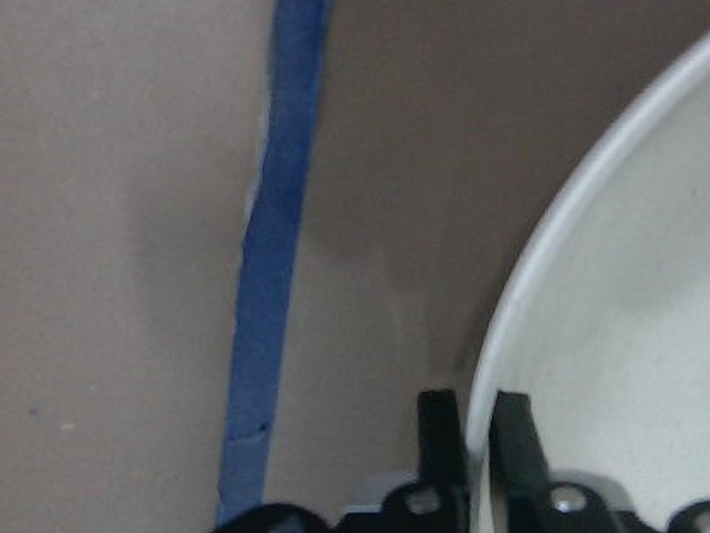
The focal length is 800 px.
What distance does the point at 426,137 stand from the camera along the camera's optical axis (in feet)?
0.47

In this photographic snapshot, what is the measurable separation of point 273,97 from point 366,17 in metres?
0.02

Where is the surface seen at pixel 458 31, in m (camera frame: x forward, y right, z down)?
(0.134, 0.018, -0.040)

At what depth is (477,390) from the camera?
0.479 ft

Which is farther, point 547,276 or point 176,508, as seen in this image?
point 176,508

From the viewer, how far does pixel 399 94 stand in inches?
5.49

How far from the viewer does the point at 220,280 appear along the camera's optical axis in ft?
0.51

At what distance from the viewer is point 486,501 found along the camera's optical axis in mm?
147

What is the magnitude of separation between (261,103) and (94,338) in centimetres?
5.9

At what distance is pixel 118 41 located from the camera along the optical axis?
0.13m

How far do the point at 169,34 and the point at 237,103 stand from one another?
15mm

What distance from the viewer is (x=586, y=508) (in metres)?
0.11

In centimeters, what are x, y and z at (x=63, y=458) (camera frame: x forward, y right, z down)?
(17.7, -6.2, 4.1)

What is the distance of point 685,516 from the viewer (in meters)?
0.10

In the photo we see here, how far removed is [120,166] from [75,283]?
26 millimetres

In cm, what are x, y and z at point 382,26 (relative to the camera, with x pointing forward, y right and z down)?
(13.3, 0.5, -4.0)

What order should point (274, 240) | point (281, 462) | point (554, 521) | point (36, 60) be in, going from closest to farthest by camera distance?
point (554, 521), point (36, 60), point (274, 240), point (281, 462)

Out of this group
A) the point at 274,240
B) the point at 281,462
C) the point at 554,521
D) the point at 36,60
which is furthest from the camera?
the point at 281,462

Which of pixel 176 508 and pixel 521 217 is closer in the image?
pixel 521 217

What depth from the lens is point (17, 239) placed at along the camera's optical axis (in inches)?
5.85

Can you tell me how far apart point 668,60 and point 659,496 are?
0.10 m

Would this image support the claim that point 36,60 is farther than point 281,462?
No

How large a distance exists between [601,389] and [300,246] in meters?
0.07
